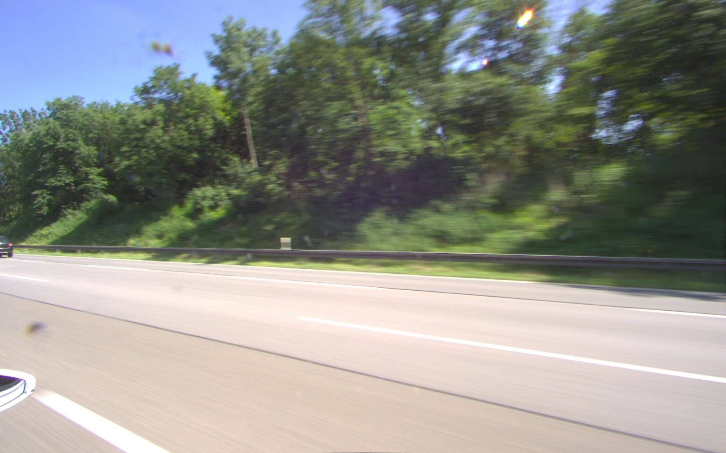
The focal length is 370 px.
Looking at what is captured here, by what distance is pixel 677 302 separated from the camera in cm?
814

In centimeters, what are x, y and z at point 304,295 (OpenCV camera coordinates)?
(-144, 146, 903)

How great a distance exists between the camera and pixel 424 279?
12.3 m

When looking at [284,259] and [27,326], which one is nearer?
[27,326]

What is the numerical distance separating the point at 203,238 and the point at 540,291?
80.6 feet

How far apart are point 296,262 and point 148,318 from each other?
1396cm

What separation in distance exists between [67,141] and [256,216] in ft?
122

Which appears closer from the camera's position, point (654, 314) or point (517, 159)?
point (654, 314)

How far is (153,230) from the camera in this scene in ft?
104

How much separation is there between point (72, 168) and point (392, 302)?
52.5 m

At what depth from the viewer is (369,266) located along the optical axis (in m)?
16.0

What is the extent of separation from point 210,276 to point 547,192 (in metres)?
16.5

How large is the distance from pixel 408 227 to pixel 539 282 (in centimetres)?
885

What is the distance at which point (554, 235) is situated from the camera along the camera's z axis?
1615 centimetres

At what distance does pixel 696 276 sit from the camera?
1071 centimetres

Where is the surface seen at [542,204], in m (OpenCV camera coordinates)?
(8.94, -1.40, 18.58)

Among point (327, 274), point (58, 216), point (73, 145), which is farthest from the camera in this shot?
point (58, 216)

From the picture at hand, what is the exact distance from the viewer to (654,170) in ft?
53.9

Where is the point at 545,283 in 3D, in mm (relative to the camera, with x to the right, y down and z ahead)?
(5533, 1468, 11311)

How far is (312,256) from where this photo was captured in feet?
56.6

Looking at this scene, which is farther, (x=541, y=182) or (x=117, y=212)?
(x=117, y=212)

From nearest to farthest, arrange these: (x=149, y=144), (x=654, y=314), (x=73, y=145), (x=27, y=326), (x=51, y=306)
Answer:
(x=27, y=326)
(x=654, y=314)
(x=51, y=306)
(x=149, y=144)
(x=73, y=145)

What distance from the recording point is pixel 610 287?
10512 millimetres
